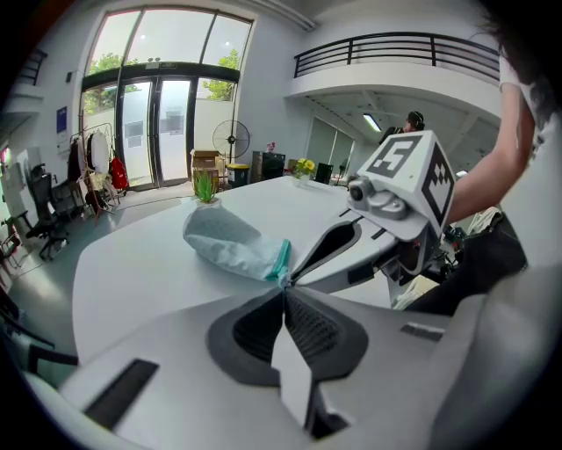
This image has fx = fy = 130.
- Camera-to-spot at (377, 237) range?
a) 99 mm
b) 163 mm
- a) 99 mm
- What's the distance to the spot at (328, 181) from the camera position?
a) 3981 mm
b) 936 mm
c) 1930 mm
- a) 3981 mm
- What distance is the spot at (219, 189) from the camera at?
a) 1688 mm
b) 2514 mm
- b) 2514 mm
